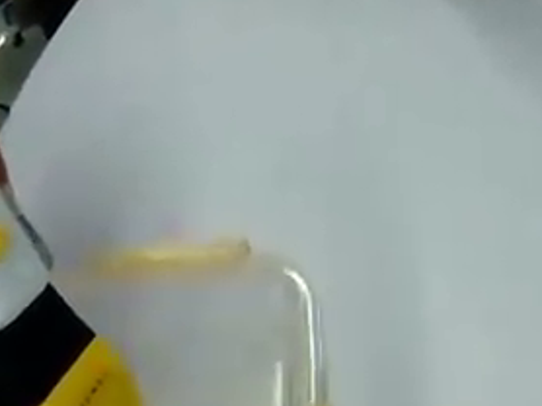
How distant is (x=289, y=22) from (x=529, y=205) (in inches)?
10.43

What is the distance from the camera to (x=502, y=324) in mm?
191

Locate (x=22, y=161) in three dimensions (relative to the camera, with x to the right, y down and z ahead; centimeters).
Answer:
(-21.5, -4.9, 31.9)

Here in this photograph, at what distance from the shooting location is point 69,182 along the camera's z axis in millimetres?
290

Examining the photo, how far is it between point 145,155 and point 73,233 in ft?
0.25

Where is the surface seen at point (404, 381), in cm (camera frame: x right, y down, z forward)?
(6.8, 8.3, 18.1)

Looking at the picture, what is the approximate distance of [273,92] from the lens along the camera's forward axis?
31.2 centimetres

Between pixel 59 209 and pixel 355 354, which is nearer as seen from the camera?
pixel 355 354

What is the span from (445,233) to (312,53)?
193mm

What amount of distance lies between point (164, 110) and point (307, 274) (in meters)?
0.18

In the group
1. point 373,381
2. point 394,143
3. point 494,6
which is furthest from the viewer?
point 494,6

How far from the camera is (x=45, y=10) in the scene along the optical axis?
1430 mm

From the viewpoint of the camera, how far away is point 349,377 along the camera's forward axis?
18.6 cm

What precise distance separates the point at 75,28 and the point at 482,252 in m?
0.51

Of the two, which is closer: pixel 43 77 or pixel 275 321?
pixel 275 321

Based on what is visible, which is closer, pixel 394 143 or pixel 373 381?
pixel 373 381

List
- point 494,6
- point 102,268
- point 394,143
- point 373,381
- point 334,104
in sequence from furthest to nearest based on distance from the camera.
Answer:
point 494,6
point 334,104
point 394,143
point 102,268
point 373,381

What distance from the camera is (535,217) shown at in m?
0.23

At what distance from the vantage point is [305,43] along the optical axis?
349mm

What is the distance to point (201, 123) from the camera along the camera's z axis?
0.30 m

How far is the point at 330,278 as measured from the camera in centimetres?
21.8

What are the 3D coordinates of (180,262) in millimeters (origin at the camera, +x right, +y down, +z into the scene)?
(-53, 34, 235)

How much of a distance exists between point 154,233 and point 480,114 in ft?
0.82
